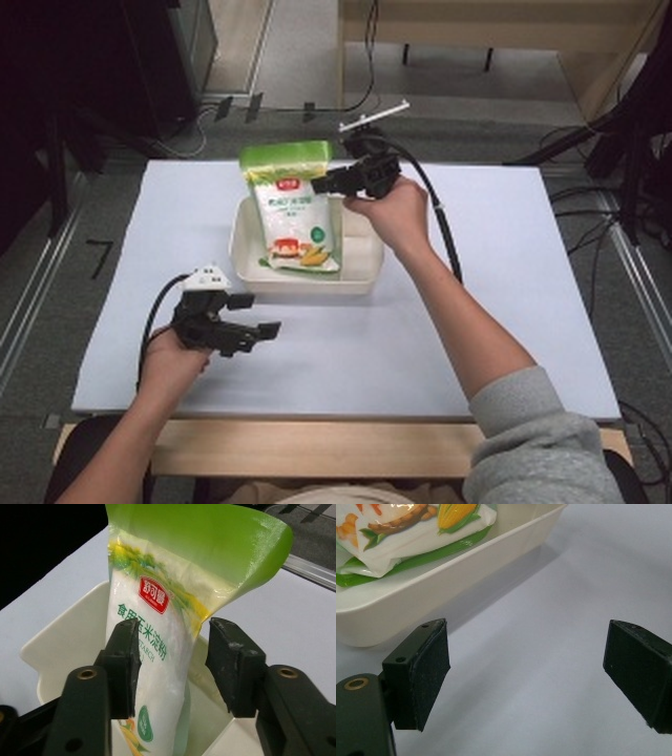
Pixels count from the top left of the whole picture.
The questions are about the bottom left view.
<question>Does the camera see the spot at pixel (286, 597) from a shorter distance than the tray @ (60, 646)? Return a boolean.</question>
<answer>False</answer>
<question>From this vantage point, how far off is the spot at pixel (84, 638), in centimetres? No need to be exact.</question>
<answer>25cm</answer>
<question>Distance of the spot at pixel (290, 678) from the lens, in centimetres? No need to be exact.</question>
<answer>7cm</answer>
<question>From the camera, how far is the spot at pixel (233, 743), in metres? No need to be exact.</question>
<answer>0.22m</answer>
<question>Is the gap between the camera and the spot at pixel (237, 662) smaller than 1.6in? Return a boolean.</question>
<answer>False</answer>
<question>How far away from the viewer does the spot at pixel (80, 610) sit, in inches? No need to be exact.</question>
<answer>9in</answer>
